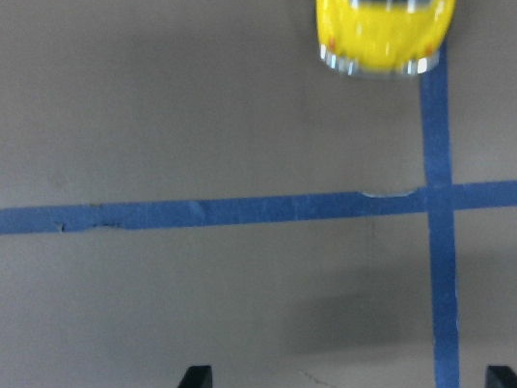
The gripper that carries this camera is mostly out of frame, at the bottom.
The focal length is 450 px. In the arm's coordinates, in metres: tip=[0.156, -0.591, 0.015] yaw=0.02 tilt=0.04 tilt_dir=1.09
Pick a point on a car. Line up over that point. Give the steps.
Car: at (386, 26)
Going straight down, the gripper lands at: (341, 356)
Error right in the picture ≈ 0.013 m
Error up in the picture ≈ 0.116 m
Picture right, in the arm's axes = (cos(yaw), sin(yaw)) = (cos(0.02), sin(0.02)) = (1.000, 0.020)
Picture up, in the arm's axes = (-sin(yaw), cos(yaw)) = (-0.020, 1.000)
Move = error right · picture right + error up · picture up = 0.013 · (1.000, 0.020) + 0.116 · (-0.020, 1.000) = (0.011, 0.116) m
New position = tip + move = (0.156, -0.591) + (0.011, 0.116) = (0.167, -0.475) m
Length of the move = √(0.011² + 0.116²) = 0.117 m
Lined up before the move (within 0.02 m)? 0.117 ≥ 0.02, so no
